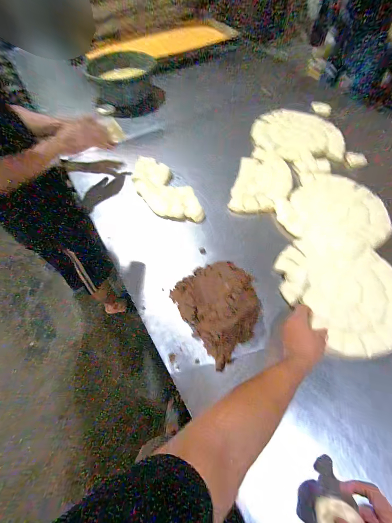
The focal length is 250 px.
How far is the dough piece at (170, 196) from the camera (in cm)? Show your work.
Edges: (135, 163), (201, 222)
True size ≈ 27.7 cm
Size in pixels = √((201 − 135)² + (222 − 163)²) = 89 px
Distance = focal length × true size / size in pixels = 250 × 27.7 / 89 = 77.8 cm
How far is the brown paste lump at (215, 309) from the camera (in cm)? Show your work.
Edges: (197, 268), (246, 342)
True size ≈ 20.3 cm
Size in pixels = √((246 − 197)² + (342 − 268)²) = 89 px
Distance = focal length × true size / size in pixels = 250 × 20.3 / 89 = 57.0 cm
